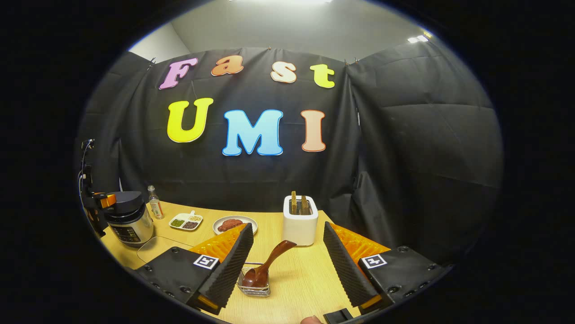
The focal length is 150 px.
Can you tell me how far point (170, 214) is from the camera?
0.534 metres

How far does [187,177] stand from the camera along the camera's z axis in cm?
72.3

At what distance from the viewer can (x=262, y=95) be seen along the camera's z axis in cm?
80.3

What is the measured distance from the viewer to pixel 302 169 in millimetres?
896

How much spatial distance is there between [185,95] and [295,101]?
0.769m

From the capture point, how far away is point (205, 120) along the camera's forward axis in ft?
2.332

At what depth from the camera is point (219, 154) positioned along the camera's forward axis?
30.32 inches

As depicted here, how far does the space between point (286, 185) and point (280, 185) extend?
0.130 feet

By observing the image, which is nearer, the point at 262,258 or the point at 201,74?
the point at 262,258

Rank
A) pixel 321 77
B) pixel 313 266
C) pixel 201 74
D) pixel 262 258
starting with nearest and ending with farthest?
pixel 313 266 → pixel 262 258 → pixel 201 74 → pixel 321 77

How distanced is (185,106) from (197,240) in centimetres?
85.8

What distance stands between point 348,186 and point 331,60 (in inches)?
48.43

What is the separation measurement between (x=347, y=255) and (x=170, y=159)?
99.0 cm

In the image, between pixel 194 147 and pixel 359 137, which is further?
pixel 359 137

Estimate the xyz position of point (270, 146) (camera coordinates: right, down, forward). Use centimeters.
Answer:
(-10.3, -12.5, 83.7)

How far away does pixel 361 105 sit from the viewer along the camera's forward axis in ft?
2.761

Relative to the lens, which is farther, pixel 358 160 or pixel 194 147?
pixel 358 160

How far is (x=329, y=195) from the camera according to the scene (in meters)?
0.954

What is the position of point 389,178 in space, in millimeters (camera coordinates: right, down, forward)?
(558, 82, 644)

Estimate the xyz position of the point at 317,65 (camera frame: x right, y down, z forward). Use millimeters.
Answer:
(243, -924, 887)

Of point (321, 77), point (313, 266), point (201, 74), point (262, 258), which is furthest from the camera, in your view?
point (321, 77)

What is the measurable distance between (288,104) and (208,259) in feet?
3.090

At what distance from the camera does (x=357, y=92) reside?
861 mm
